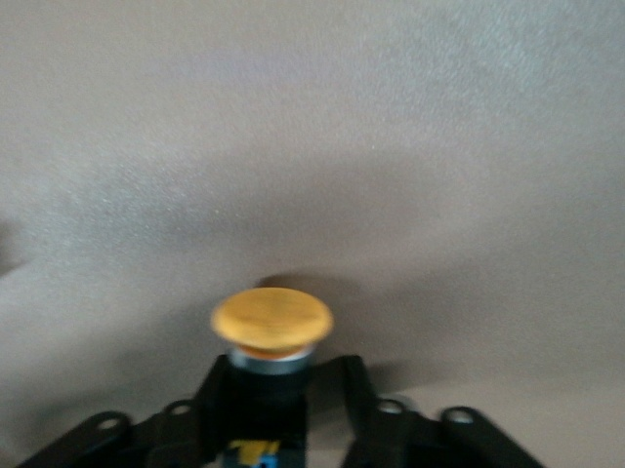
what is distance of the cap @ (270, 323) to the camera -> 0.125 meters.
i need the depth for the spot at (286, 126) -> 0.133 meters.
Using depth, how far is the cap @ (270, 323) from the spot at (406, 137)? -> 0.078 meters.
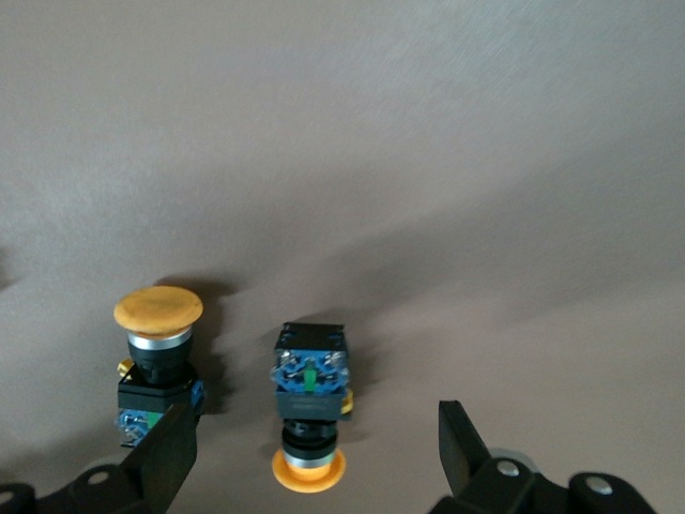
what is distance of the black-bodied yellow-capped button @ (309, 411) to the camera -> 0.201 meters.
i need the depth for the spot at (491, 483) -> 0.098 meters.
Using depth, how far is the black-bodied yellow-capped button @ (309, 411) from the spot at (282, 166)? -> 0.119 meters.
